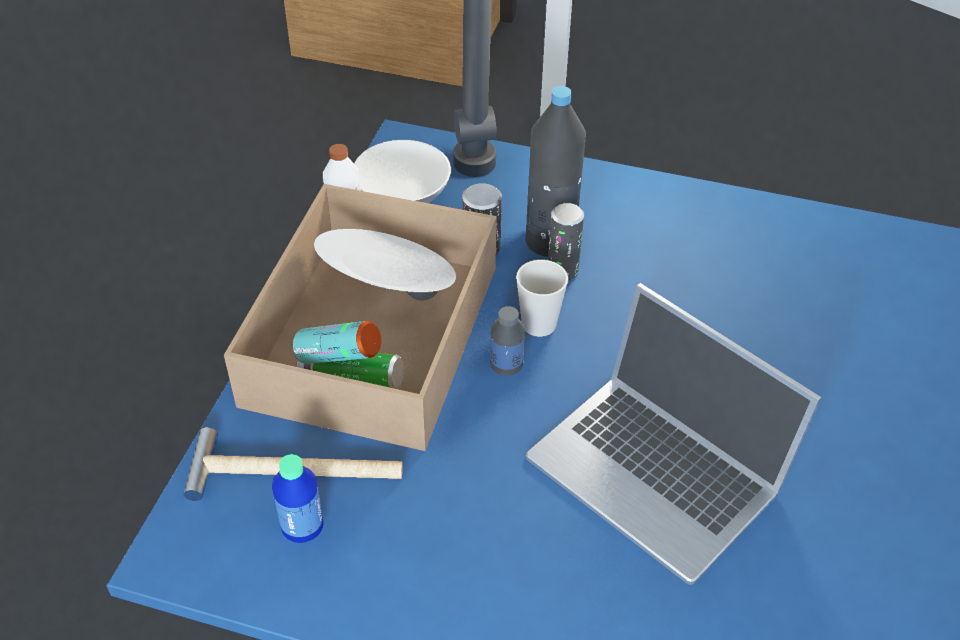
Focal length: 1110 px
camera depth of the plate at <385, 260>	178 cm.
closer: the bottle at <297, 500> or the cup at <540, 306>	The bottle.
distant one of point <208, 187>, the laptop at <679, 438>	Point <208, 187>.
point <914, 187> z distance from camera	305 cm.
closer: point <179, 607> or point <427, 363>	Point <179, 607>.
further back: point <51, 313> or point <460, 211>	Point <51, 313>.
